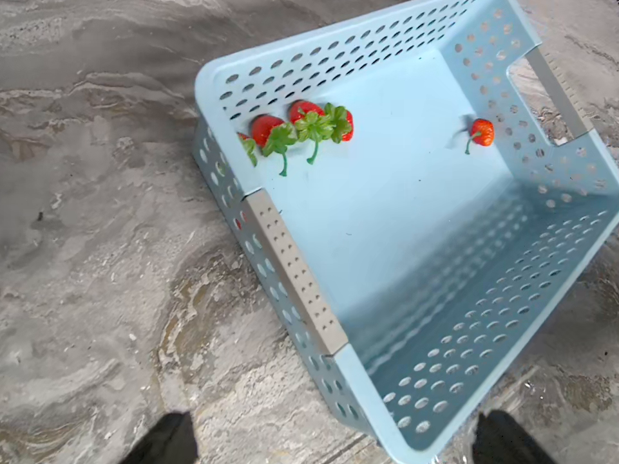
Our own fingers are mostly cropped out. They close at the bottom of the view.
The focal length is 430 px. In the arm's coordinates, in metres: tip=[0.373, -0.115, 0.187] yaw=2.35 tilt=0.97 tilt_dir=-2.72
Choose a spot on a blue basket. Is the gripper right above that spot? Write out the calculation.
Blue basket: pixel (415, 248)
Going straight down, the gripper lands at: (195, 416)
Error right in the picture ~ 0.156 m
Error up in the picture ~ 0.111 m
Picture right, in the arm's axes = (cos(yaw), sin(yaw)) = (cos(2.35), sin(2.35)) = (-0.703, 0.711)
Picture up, in the arm's axes = (-sin(yaw), cos(yaw)) = (-0.711, -0.703)
Move = error right * picture right + error up * picture up = 0.156 * (-0.703, 0.711) + 0.111 * (-0.711, -0.703) = (-0.189, 0.033) m
Goal = tip + move = (0.373, -0.115) + (-0.189, 0.033) = (0.184, -0.082) m
Length of the move = sqrt((-0.189)**2 + 0.033**2) = 0.192 m
Lined up (within 0.02 m)? 0.192 >= 0.02, so no
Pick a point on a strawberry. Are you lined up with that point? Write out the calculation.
Strawberry: pixel (484, 130)
Going straight down, the gripper lands at: (195, 416)
Error right in the picture ~ 0.229 m
Error up in the picture ~ 0.223 m
Picture right, in the arm's axes = (cos(yaw), sin(yaw)) = (cos(2.35), sin(2.35)) = (-0.703, 0.711)
Picture up, in the arm's axes = (-sin(yaw), cos(yaw)) = (-0.711, -0.703)
Move = error right * picture right + error up * picture up = 0.229 * (-0.703, 0.711) + 0.223 * (-0.711, -0.703) = (-0.320, 0.006) m
Goal = tip + move = (0.373, -0.115) + (-0.320, 0.006) = (0.053, -0.109) m
Length of the move = sqrt((-0.320)**2 + 0.006**2) = 0.320 m
Lined up (within 0.02 m)? 0.320 >= 0.02, so no
